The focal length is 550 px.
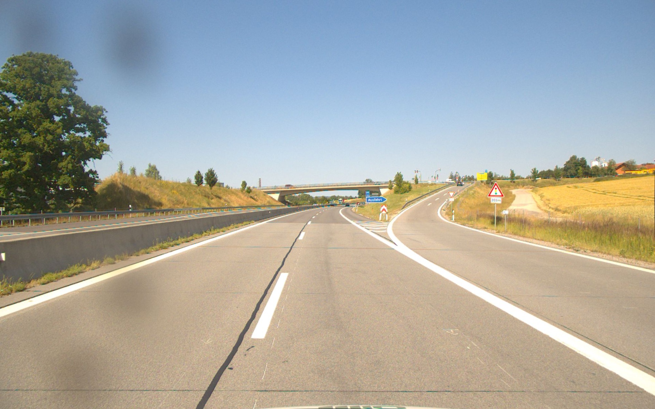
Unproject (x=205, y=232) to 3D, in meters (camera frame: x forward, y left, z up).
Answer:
(26.01, 6.01, -1.40)

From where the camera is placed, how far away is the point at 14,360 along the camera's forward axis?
208 inches

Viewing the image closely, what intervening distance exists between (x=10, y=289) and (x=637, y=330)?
9.44 metres

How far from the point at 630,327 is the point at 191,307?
235 inches

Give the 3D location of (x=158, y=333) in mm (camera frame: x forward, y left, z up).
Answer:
(6503, 2060, -1485)

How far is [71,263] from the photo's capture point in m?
12.0

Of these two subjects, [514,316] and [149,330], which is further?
[514,316]

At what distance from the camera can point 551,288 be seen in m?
10.2

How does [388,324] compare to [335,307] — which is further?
[335,307]

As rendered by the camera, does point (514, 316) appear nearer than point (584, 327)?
No

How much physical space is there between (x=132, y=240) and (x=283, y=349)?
1192 cm

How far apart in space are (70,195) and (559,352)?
229 feet

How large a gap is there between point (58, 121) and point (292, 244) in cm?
5850

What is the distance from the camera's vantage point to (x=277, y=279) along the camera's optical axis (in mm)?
11161

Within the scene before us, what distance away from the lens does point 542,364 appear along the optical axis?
5.43m

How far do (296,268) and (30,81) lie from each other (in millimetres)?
56365

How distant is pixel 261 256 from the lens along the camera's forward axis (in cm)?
1577

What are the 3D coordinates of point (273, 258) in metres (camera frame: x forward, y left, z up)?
(15.14, 1.63, -1.51)

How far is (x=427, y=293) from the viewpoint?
950cm

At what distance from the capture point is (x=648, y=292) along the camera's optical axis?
9.85 meters

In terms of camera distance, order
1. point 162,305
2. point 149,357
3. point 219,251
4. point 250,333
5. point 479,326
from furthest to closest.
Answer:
point 219,251, point 162,305, point 479,326, point 250,333, point 149,357

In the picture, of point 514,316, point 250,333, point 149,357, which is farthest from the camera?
point 514,316

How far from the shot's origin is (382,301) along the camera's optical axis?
874cm
